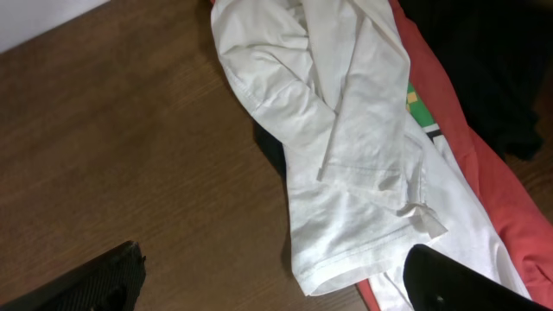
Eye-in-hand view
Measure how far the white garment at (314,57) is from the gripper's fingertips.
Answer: 21.9 centimeters
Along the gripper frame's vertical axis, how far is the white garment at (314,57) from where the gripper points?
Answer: Up 4.4 centimeters
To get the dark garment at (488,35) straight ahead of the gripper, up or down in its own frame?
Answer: Up
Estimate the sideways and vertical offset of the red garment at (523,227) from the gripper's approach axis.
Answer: Right 23.6 centimeters and down 10.2 centimeters
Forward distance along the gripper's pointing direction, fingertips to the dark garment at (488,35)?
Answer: 26.0 centimeters
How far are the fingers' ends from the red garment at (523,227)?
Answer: 29.3 centimeters
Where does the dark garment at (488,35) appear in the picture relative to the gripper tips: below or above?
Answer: Above
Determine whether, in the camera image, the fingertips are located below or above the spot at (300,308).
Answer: Above
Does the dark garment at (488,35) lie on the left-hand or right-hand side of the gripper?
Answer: Right
